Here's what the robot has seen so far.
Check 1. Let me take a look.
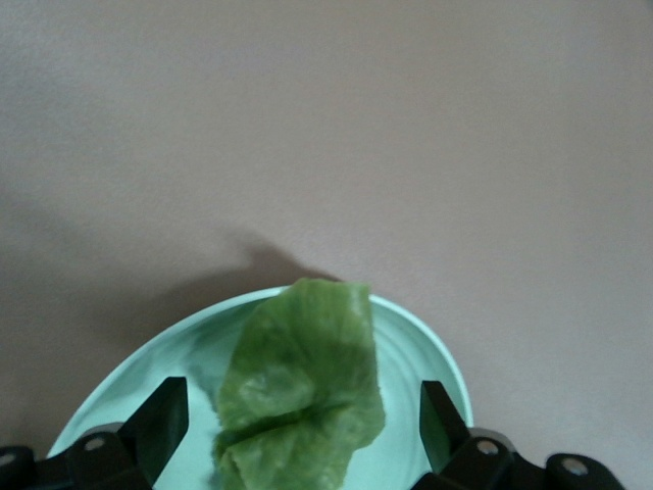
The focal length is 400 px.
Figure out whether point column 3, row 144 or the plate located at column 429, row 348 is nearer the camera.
point column 3, row 144
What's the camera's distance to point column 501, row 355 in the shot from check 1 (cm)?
approximately 24.3 centimetres
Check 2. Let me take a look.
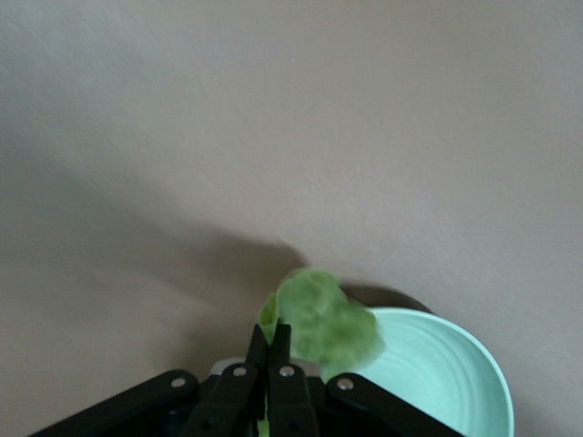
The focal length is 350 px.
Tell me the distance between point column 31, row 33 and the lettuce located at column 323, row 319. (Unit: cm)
approximately 19.7 centimetres
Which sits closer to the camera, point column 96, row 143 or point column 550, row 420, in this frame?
point column 96, row 143
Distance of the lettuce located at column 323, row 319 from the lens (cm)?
approximately 17.8 centimetres
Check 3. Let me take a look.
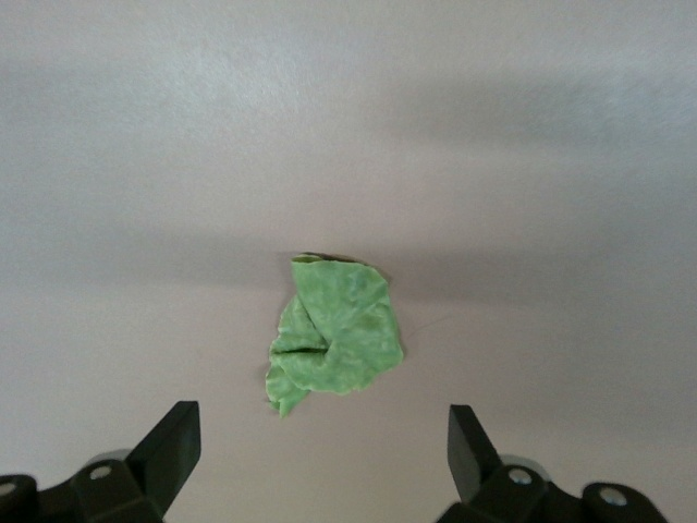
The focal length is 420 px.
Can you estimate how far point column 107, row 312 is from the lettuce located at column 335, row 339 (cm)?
approximately 16.5 centimetres
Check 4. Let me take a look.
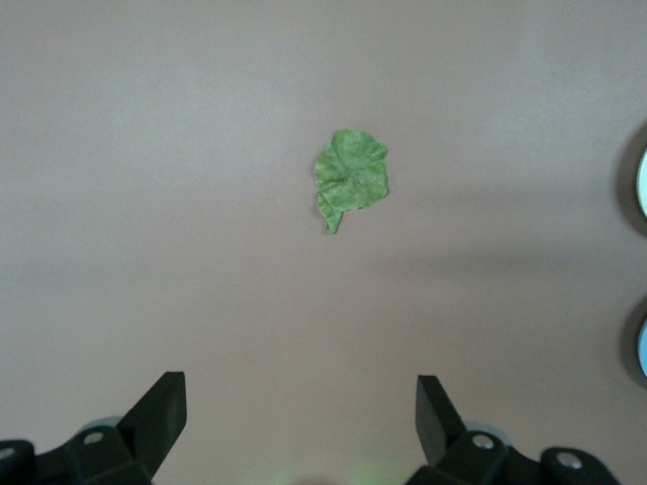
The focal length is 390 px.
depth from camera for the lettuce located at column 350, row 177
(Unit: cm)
approximately 55.9 centimetres
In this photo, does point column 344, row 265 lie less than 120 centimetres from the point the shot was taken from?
yes
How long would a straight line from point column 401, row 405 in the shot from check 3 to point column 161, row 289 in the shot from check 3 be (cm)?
approximately 18.8 centimetres
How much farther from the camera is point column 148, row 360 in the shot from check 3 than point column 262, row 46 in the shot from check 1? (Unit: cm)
14.2 centimetres
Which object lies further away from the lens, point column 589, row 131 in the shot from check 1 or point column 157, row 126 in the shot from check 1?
point column 589, row 131 in the shot from check 1
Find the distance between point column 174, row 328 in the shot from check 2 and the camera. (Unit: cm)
approximately 19.9 centimetres
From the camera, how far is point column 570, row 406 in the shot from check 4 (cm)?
approximately 60.8 centimetres
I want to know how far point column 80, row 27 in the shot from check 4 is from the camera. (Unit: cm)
approximately 54.3 centimetres
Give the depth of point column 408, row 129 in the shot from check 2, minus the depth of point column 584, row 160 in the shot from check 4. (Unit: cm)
-33.4 centimetres
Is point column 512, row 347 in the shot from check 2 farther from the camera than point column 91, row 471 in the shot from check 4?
yes
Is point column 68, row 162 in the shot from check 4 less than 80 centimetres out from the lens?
yes
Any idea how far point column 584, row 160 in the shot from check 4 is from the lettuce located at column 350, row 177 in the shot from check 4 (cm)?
approximately 32.8 centimetres
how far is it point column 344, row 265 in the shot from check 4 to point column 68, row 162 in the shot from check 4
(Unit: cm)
approximately 44.1 centimetres
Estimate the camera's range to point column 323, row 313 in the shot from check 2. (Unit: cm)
approximately 17.9 centimetres
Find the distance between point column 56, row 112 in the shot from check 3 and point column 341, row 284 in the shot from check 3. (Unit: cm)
approximately 20.2 centimetres
